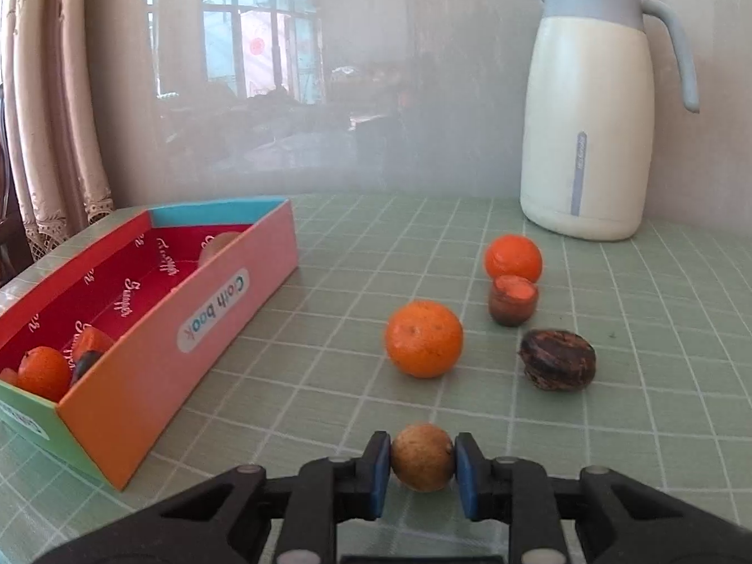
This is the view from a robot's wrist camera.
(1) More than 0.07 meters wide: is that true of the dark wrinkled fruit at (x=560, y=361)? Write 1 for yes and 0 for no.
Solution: 0
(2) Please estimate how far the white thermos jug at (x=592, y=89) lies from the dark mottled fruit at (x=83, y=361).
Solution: 0.410 meters
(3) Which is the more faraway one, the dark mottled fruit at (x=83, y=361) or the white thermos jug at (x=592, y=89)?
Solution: the white thermos jug
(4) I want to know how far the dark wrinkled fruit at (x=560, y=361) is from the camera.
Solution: 0.184 meters
